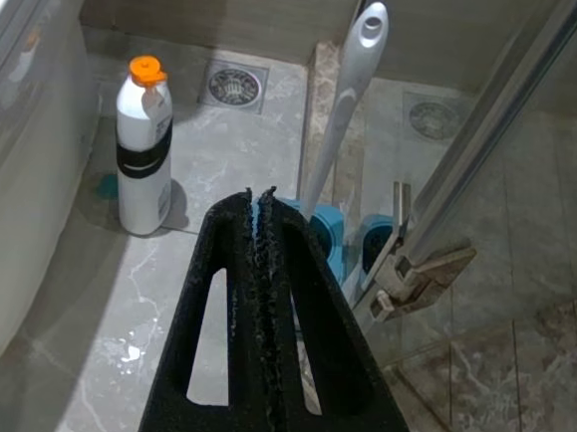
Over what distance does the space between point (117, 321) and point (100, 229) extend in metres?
0.126

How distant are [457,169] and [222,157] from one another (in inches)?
21.21

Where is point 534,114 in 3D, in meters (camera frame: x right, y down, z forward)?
(0.114, -0.047, 0.327)

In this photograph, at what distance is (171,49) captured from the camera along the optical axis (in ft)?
3.176

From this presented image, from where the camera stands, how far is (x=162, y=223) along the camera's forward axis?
78.3cm

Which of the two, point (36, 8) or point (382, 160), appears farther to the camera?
point (382, 160)

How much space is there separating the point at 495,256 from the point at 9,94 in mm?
364

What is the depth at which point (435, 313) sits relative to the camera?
590mm

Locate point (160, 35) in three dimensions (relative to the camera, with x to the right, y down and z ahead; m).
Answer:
(-0.192, -0.268, 0.953)

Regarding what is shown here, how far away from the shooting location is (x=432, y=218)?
15.76 inches

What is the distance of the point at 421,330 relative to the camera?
627 mm

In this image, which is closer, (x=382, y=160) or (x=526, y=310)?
(x=382, y=160)

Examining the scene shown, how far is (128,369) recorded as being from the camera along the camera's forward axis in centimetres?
68.4

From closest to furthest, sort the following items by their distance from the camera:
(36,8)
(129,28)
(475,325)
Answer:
1. (36,8)
2. (475,325)
3. (129,28)

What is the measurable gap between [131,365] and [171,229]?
0.183 meters

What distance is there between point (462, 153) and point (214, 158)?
0.546 m

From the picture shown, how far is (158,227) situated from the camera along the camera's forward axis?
777 mm

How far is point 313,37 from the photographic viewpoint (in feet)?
3.155

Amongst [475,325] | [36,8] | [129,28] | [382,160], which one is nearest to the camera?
[36,8]

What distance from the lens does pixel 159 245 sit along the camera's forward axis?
775 millimetres

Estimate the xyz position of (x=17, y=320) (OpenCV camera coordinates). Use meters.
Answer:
(-0.307, 0.118, 0.689)

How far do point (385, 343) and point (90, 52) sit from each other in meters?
0.603

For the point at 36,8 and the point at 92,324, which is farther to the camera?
the point at 92,324
